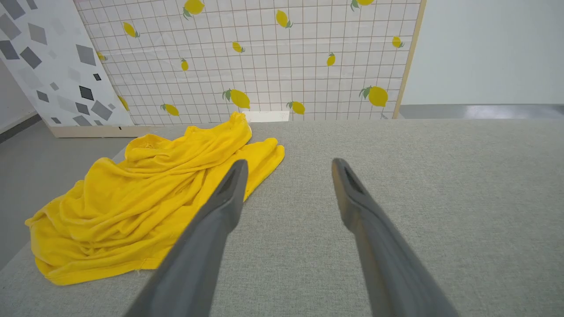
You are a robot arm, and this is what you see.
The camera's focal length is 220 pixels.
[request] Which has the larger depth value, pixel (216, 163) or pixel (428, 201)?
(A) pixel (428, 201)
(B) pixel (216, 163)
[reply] B
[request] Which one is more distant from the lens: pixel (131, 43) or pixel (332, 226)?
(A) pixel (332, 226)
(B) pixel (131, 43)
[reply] B
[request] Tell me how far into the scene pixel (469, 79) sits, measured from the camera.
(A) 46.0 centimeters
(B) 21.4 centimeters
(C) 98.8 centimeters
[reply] C
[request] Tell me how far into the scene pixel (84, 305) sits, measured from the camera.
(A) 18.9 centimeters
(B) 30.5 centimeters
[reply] A
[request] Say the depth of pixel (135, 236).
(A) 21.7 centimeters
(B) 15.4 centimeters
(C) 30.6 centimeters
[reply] A
